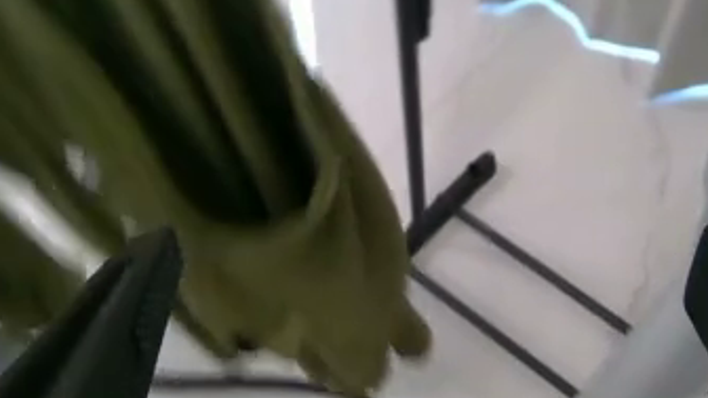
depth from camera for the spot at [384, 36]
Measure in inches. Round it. About 59 inches from the camera.
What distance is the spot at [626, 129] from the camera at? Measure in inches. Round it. About 51 inches from the camera.
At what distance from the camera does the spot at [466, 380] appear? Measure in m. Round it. I'd estimate 1.06 meters.
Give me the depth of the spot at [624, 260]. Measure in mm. The spot at [624, 260] sits about 1147 millimeters away.
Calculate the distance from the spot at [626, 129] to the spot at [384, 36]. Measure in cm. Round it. ~54 centimeters
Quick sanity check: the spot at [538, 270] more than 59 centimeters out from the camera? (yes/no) Yes
